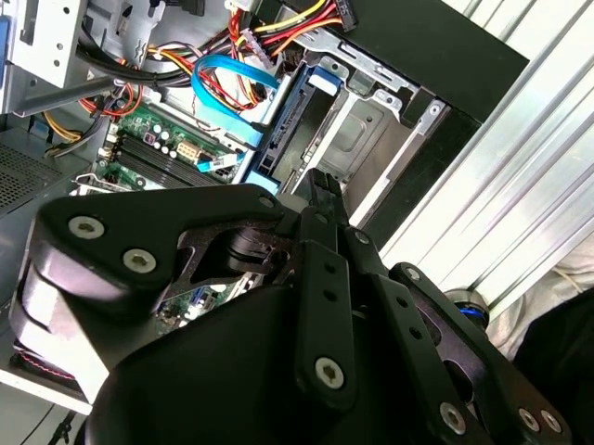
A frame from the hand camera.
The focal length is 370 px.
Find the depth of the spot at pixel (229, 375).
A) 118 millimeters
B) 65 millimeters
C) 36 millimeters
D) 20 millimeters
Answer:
B
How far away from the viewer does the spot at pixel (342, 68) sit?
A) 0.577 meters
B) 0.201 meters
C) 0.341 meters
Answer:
B
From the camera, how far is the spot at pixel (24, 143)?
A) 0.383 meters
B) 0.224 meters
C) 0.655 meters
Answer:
A
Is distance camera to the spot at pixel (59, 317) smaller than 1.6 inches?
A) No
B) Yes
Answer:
A
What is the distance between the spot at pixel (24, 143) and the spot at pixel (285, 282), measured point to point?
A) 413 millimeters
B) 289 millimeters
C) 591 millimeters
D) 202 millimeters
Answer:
A
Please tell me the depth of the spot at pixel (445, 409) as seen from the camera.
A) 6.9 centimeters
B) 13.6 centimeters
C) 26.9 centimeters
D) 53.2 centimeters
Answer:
A
